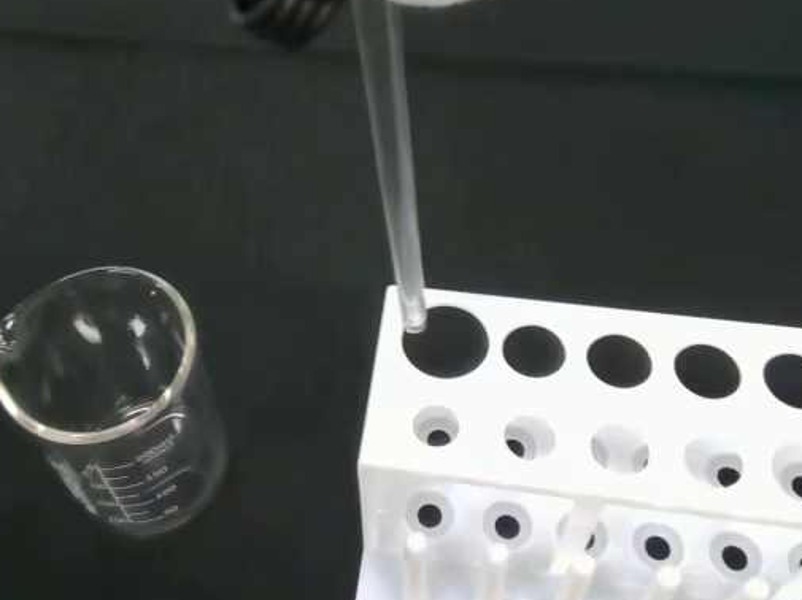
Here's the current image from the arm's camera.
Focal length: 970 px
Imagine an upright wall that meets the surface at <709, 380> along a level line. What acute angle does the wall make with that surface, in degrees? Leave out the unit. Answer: 87
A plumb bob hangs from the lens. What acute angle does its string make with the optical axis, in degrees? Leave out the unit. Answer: 33
